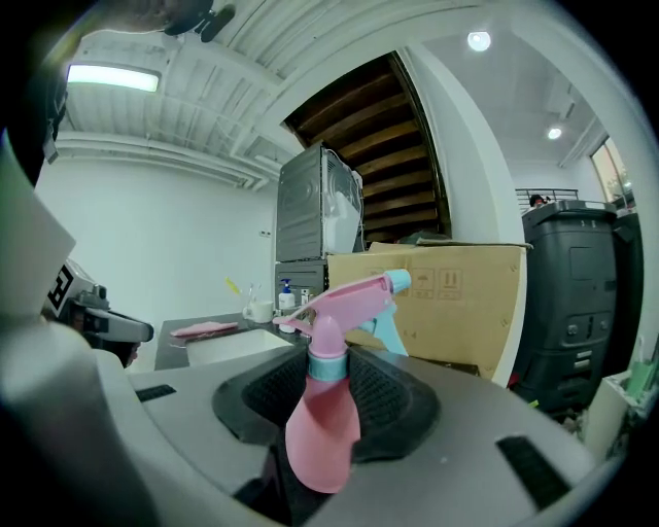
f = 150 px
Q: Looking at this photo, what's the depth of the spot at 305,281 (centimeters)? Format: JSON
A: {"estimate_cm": 96.5}
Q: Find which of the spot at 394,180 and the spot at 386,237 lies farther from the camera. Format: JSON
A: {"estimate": "spot at 386,237"}
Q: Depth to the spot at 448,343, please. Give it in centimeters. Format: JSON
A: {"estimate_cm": 29.9}
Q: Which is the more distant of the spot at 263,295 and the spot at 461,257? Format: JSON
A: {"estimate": "spot at 263,295"}
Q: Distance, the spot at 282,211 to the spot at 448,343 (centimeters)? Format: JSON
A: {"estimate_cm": 121.6}
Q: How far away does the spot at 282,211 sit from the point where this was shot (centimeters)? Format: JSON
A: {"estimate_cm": 113.1}
